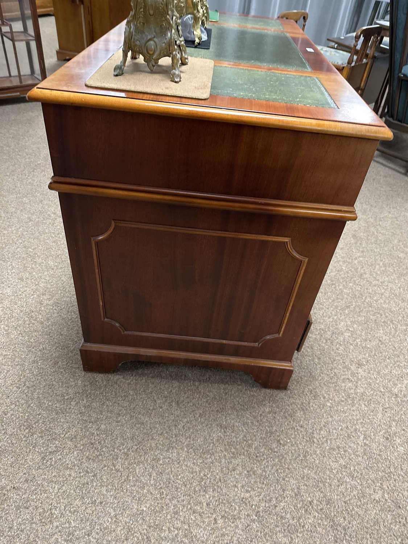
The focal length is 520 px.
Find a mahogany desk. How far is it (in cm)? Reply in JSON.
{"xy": [217, 218], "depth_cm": 138.3}
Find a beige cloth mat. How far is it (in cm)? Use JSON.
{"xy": [155, 78], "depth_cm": 134.0}
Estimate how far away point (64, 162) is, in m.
1.302
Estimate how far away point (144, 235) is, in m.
1.440
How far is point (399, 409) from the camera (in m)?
1.788
